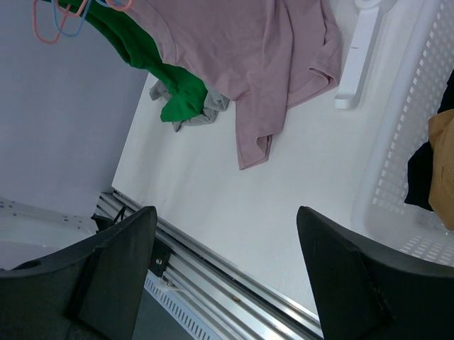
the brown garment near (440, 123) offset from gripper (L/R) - right by 234mm
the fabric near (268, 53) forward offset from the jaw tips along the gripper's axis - 420mm
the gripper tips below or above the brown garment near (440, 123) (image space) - below
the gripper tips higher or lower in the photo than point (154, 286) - higher
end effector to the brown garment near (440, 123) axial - 154mm
